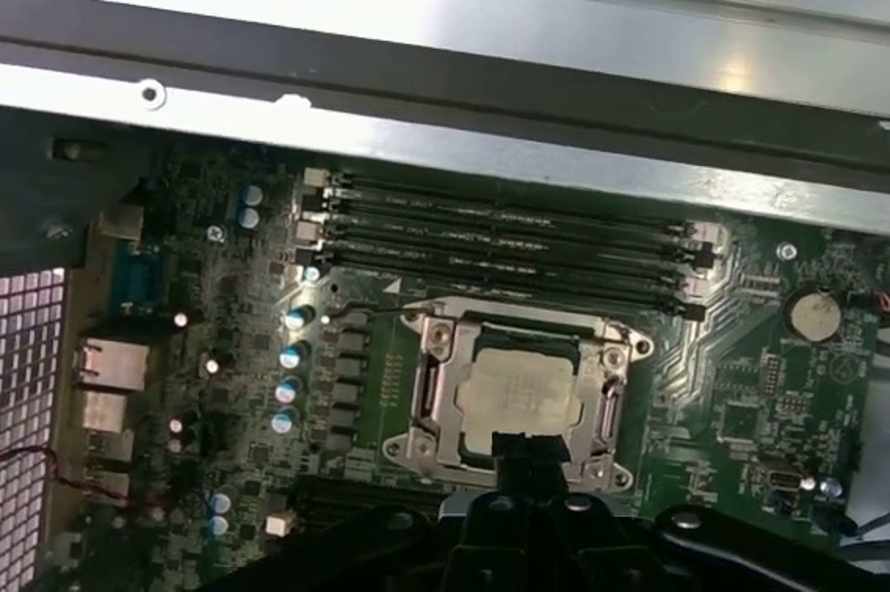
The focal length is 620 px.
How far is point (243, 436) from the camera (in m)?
0.26
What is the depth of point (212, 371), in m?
0.24
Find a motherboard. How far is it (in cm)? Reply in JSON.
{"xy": [323, 334], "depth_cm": 25.3}
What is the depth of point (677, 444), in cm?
25.7
